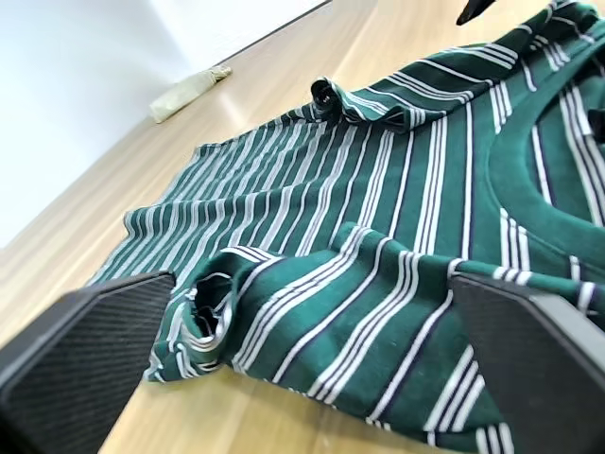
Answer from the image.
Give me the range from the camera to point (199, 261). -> It's 232 millimetres away.
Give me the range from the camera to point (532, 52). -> It's 204 millimetres away.
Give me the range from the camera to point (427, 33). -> It's 324 millimetres away.
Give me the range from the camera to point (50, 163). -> It's 632 millimetres away.
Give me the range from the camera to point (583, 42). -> It's 180 millimetres away.
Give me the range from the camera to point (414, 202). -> It's 170 millimetres away.
